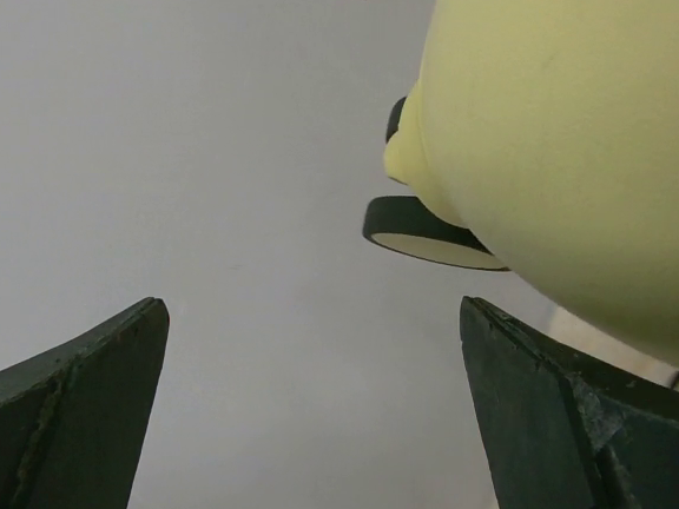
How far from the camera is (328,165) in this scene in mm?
285

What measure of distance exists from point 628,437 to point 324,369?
237 millimetres

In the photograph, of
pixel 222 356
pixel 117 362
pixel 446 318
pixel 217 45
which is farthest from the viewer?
pixel 446 318

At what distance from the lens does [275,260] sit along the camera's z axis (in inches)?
11.15

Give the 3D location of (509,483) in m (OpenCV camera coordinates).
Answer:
(0.038, 0.051, 0.116)

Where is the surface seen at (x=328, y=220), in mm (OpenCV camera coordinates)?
(-7, -19, 290)

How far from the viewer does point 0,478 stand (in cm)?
6.9

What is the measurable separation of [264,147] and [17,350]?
0.534ft

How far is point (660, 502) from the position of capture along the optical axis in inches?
2.66

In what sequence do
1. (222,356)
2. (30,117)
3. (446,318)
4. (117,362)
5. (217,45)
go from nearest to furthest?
1. (117,362)
2. (30,117)
3. (217,45)
4. (222,356)
5. (446,318)

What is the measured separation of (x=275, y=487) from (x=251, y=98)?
22.4 centimetres

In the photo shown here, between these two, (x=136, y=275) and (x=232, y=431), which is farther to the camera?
(x=232, y=431)

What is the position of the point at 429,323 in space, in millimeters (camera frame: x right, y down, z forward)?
(55, 43, 320)

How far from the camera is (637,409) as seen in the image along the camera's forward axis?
7.7 cm

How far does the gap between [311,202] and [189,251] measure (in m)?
0.072

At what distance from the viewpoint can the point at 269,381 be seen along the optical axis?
29.2cm

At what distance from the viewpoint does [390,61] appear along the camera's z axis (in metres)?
0.288

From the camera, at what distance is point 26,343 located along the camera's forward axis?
0.244m

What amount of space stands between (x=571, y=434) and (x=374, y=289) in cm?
21.7

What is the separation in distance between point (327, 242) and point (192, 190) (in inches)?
3.15

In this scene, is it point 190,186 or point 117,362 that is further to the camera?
point 190,186

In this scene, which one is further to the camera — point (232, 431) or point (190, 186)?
point (232, 431)

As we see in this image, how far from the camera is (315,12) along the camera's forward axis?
269 mm
